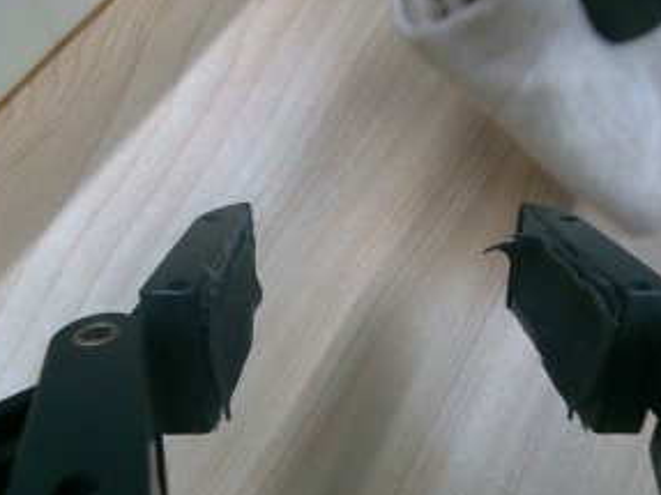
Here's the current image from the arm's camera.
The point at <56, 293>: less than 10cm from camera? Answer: No
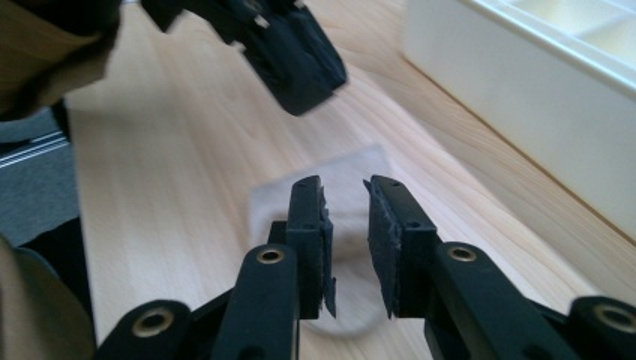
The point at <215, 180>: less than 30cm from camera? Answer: Yes
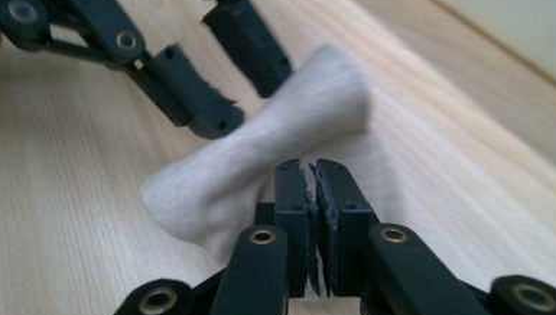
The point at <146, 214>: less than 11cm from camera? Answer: No
